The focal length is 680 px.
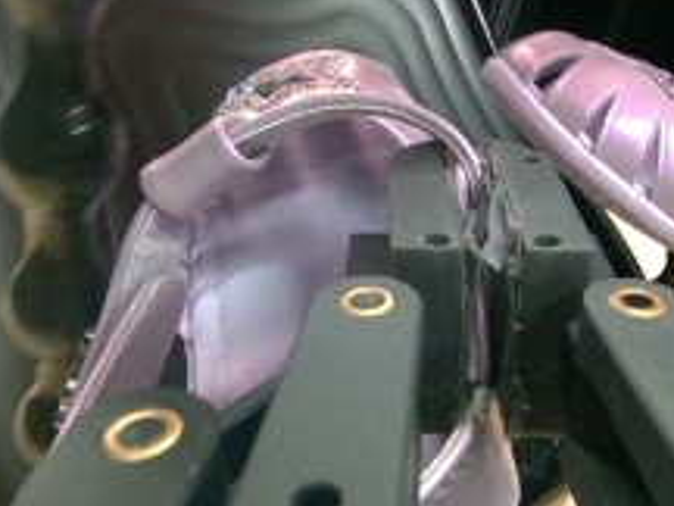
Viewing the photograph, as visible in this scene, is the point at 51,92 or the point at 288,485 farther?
the point at 51,92

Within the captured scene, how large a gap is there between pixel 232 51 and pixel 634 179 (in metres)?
0.171

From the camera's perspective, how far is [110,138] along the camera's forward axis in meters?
0.098

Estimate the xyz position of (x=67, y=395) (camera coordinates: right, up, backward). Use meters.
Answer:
(-0.039, -0.020, -0.105)

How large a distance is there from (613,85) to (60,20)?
16.4 cm

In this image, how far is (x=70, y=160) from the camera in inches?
3.74

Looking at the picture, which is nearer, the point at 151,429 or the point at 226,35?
the point at 151,429

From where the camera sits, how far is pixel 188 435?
0.064m

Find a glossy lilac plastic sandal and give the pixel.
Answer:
[276,304]

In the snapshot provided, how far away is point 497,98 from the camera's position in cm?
21.4

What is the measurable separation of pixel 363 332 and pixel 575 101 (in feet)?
0.506

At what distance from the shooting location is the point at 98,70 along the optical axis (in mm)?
95

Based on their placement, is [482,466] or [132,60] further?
[132,60]

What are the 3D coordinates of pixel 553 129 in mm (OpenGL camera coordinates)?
(67, 38, -200)

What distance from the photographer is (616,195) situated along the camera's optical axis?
0.651 ft

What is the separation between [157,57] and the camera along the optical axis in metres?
0.264

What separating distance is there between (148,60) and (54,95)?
18.1 cm

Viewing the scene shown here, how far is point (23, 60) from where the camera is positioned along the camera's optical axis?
0.089 metres
